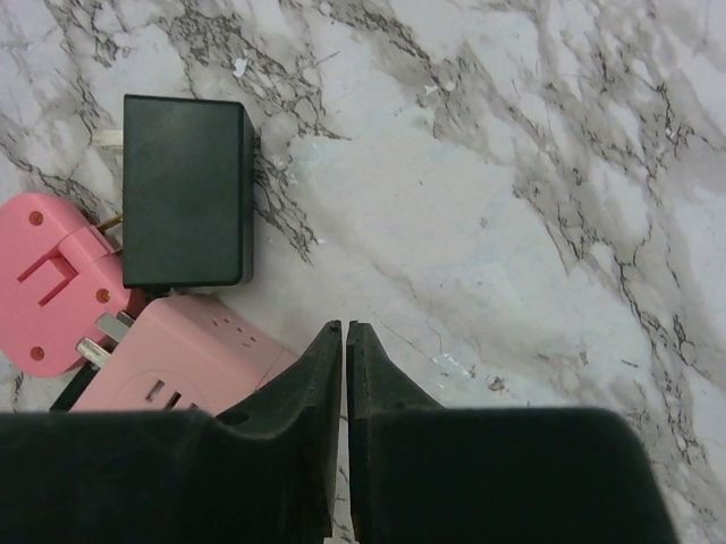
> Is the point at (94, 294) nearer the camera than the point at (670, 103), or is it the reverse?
the point at (94, 294)
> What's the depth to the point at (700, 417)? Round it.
about 0.21 m
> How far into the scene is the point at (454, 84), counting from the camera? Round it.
about 0.20 m
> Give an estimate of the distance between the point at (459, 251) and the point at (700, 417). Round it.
about 0.14 m
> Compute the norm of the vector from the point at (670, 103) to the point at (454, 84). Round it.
about 0.11 m
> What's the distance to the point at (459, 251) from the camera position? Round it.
about 0.20 m
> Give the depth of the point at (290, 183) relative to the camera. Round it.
about 0.20 m
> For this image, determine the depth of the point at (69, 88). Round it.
about 0.19 m
